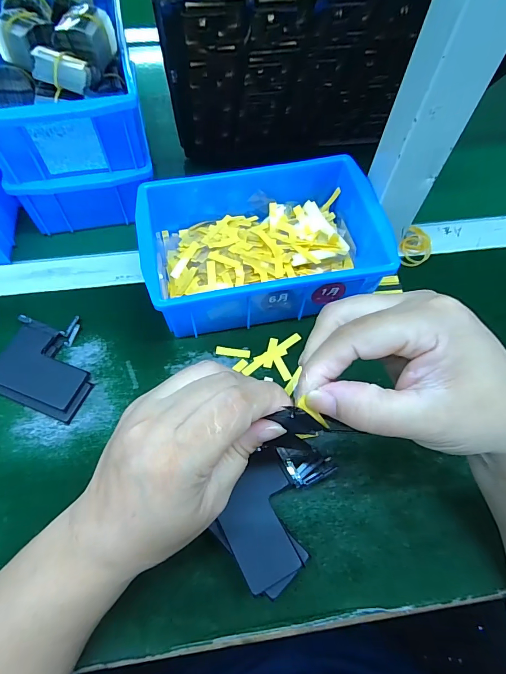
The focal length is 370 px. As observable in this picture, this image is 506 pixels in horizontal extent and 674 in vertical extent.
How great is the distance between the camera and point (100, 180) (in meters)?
0.347

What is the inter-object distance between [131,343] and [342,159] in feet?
0.834

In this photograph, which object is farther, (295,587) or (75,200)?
(75,200)

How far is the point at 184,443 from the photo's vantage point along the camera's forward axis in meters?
0.144

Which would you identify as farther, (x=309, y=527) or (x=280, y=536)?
(x=309, y=527)

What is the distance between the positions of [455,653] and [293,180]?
0.536 m

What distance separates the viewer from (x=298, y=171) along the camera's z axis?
0.366 meters

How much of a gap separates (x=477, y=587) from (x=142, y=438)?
0.253 meters

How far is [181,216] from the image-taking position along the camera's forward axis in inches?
14.69

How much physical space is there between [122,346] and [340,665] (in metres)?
0.343

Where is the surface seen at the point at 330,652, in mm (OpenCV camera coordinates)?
(71, 291, 312)

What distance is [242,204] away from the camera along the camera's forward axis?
380 millimetres

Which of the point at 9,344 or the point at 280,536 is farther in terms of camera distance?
the point at 9,344

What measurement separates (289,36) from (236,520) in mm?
340

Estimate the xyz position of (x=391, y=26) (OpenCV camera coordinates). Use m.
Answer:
(0.099, -0.221, 0.290)

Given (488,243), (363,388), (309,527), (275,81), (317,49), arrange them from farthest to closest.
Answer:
(488,243), (275,81), (317,49), (309,527), (363,388)

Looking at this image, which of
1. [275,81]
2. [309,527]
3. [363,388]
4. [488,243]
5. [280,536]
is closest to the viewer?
[363,388]

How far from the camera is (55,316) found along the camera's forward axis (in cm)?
33.3

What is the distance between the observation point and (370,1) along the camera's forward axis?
26.3 cm

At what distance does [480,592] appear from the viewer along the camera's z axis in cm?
23.7

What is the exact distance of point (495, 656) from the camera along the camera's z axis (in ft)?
1.291

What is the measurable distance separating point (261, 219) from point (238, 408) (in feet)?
0.904

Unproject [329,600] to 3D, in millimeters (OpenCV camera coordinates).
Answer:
(51, 176, 229)
